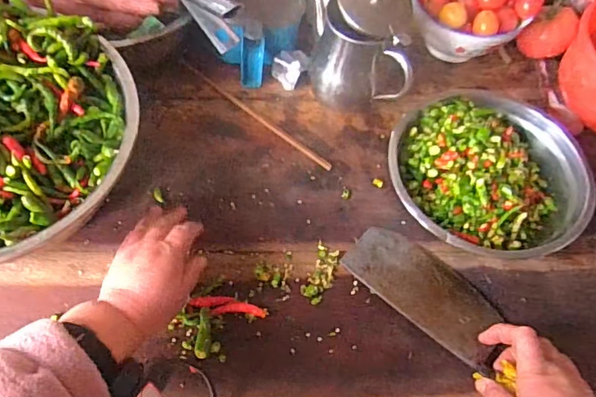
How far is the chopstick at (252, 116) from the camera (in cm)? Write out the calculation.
Opposite edges: (185, 65), (331, 170)
True size ≈ 21.8 cm
Apparent size = √((331 − 185)² + (170 − 65)²) = 180 px
Focal length ≈ 490 px
Depth = focal length × true size / apparent size = 490 × 21.8 / 180 = 59.3 cm
